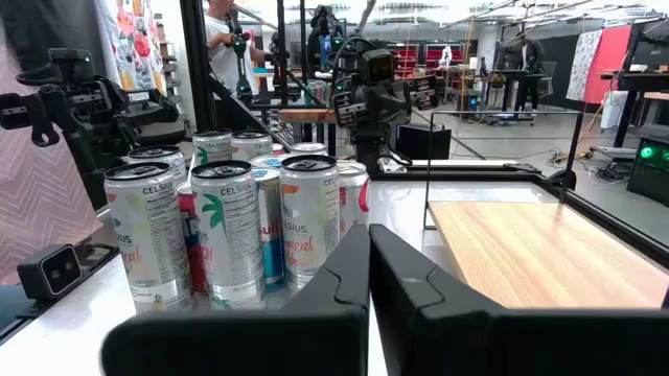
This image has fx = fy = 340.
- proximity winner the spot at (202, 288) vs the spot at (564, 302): The spot at (564, 302)
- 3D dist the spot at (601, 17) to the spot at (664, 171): 226 centimetres
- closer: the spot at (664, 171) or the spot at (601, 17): The spot at (664, 171)
